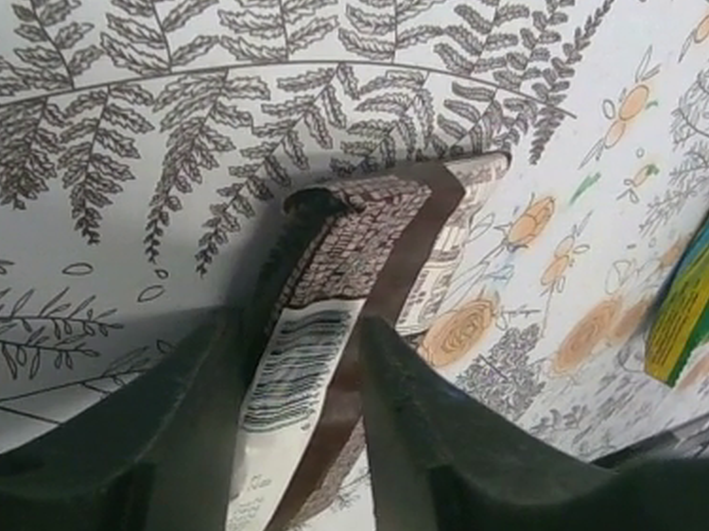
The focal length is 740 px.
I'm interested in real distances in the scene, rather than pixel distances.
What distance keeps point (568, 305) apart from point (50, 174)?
213mm

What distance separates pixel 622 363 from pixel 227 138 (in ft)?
1.020

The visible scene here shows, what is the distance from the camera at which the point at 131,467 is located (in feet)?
0.238

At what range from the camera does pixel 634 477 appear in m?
0.035

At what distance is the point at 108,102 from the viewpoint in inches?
4.01

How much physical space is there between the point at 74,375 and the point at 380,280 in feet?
0.203

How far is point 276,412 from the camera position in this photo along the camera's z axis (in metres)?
0.157

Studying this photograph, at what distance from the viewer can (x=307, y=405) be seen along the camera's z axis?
16.4cm

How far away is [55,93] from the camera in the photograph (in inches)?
3.76

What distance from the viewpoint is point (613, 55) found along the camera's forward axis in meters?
0.188

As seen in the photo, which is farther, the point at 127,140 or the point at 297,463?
the point at 297,463

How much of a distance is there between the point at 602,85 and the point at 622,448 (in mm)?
394

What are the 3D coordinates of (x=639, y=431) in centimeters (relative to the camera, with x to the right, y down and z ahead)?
(19.7, 11.5, 53.0)

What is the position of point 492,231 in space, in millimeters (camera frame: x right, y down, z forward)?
(37, -9, 202)

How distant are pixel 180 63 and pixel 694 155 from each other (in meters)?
0.220

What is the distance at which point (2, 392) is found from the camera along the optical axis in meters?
0.121

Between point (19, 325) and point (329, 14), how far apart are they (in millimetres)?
71

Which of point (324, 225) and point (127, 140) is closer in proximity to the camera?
point (127, 140)

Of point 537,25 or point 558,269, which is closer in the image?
point 537,25

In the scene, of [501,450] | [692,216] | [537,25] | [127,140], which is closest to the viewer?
[501,450]

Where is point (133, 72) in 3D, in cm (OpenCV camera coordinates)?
(-3.1, -2.7, 10.2)

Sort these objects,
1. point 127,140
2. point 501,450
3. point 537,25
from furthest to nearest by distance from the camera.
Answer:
point 537,25 → point 127,140 → point 501,450

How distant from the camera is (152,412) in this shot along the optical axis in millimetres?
91
